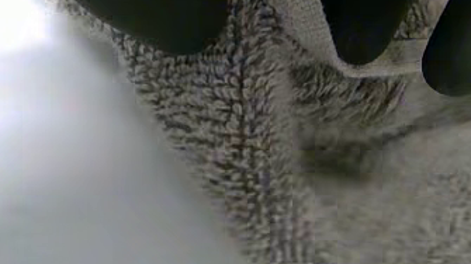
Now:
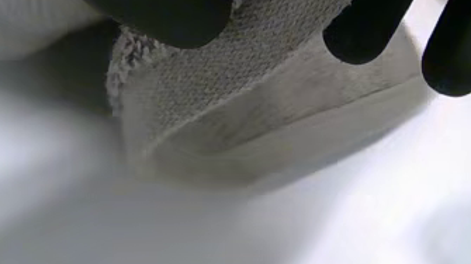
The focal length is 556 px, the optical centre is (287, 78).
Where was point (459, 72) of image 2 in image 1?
on the gripper
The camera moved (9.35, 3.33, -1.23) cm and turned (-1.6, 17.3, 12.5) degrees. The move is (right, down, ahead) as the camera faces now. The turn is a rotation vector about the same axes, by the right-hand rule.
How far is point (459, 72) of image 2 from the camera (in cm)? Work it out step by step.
Same point in image 1: it moves with the camera, so can't triangulate
Depth ≈ 12.3 cm
